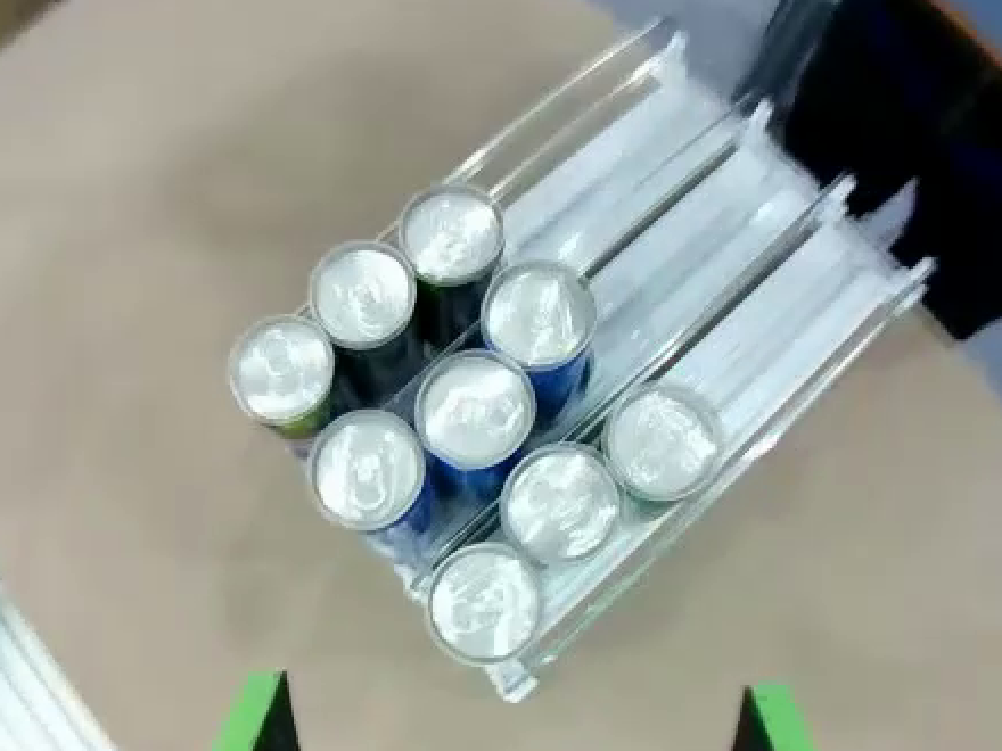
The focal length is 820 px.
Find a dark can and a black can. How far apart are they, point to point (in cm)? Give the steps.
Dark can: at (449, 230), depth: about 38.7 cm
Black can: at (363, 287), depth: about 38.4 cm
Gap across the image: about 5.0 cm
Depth gap = 38.7 - 38.4 = 0.3 cm
Straight-line distance = sqrt(gap across the image^2 + depth gap^2) = sqrt(5.0^2 + 0.3^2) = 5.0 cm
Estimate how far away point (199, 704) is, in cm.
47.7
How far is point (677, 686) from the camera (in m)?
0.469
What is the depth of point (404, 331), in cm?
38.8
